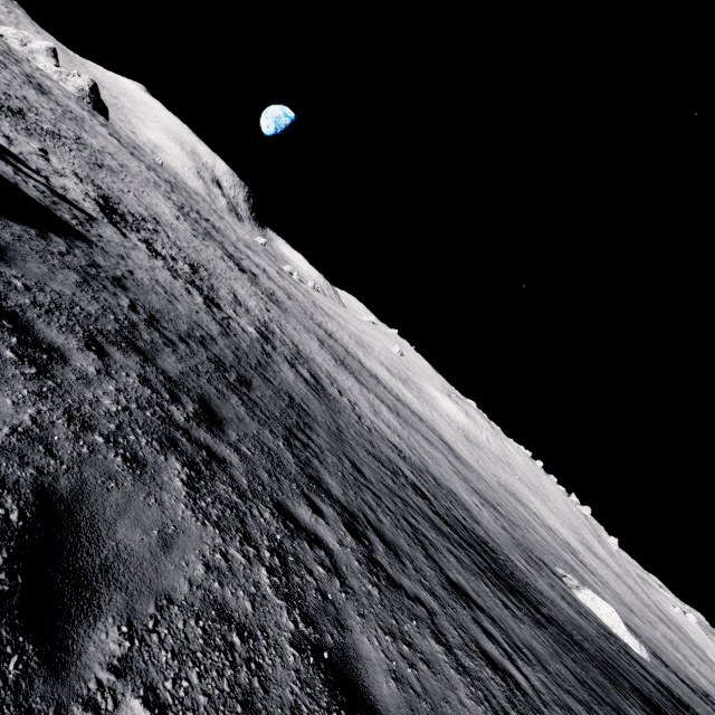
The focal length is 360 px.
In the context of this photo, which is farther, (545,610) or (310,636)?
(545,610)

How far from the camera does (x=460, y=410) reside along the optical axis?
77.4 m

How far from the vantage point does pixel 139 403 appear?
15.3ft

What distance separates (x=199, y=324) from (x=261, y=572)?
423 inches

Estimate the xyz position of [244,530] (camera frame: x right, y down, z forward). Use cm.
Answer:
(-125, 190, 393)

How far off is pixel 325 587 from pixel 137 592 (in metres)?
2.28

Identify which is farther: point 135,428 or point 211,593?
point 135,428

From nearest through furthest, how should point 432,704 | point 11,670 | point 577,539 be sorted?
point 11,670, point 432,704, point 577,539

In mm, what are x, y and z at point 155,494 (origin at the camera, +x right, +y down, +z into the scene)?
(-1915, 1299, 3395)

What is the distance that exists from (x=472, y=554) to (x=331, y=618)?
10322 mm

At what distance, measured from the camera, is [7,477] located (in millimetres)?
2455

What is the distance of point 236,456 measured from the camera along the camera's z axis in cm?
544

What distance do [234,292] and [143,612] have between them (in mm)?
24990

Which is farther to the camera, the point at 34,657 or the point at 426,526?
the point at 426,526

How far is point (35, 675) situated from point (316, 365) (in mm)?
23978

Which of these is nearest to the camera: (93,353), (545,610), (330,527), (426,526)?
(93,353)

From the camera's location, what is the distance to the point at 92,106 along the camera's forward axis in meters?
79.1

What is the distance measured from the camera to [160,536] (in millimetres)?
2982

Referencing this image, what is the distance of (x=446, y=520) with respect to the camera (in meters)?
14.6

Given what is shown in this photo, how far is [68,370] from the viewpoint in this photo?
164 inches

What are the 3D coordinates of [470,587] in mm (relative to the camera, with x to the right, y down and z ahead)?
(2721, 5509, 8578)

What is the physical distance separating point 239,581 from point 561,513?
3386 inches

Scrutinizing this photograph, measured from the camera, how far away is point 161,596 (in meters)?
2.52
